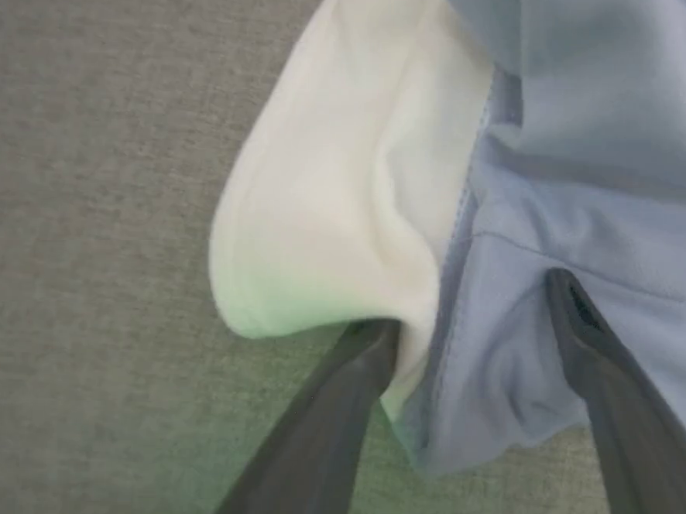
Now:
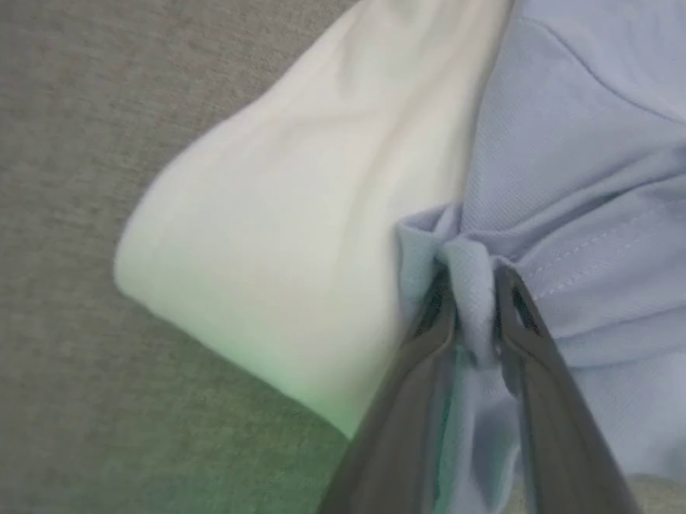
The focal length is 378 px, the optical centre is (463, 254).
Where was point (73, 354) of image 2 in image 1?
[110, 326]
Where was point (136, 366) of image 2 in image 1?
[162, 336]
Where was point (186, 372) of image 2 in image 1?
[204, 341]
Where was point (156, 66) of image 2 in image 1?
[163, 56]
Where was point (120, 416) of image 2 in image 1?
[151, 381]
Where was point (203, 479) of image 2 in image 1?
[223, 439]
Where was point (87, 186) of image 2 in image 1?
[112, 176]
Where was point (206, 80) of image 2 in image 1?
[207, 63]
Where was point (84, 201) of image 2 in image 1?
[111, 190]
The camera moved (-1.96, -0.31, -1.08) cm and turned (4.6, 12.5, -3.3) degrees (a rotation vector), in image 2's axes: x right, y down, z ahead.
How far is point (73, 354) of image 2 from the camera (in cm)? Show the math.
In image 1: (110, 326)
Lens distortion: too large to triangulate
Depth by eye ≈ 7.6 cm
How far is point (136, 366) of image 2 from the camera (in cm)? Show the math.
In image 1: (162, 336)
Lens distortion: too large to triangulate
Depth by eye ≈ 8.0 cm
